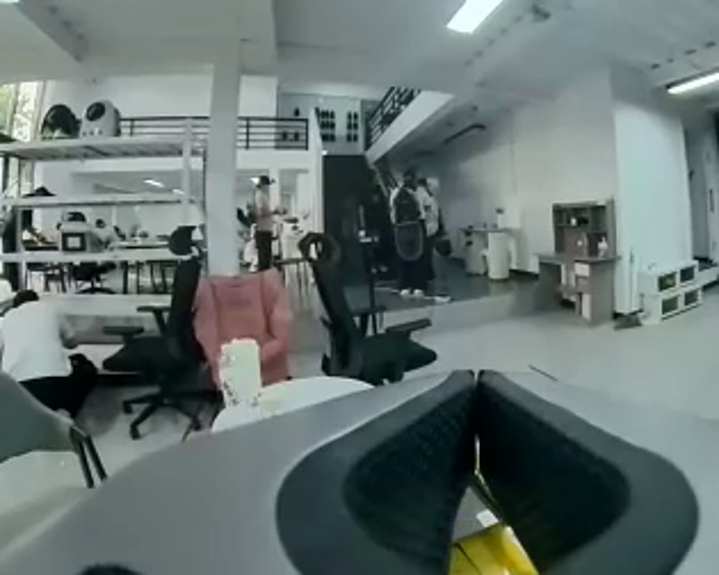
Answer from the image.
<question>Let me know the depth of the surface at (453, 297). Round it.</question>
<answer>From where the picture was taken, the surface at (453, 297) is about 395 centimeters away.</answer>
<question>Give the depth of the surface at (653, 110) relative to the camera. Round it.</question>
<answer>The depth of the surface at (653, 110) is 257 centimeters.</answer>
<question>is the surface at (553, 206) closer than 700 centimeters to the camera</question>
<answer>Yes</answer>
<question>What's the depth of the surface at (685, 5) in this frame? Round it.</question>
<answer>Seen from the camera, the surface at (685, 5) lies at a depth of 128 centimeters.</answer>
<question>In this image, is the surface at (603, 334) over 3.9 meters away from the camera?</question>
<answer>No</answer>
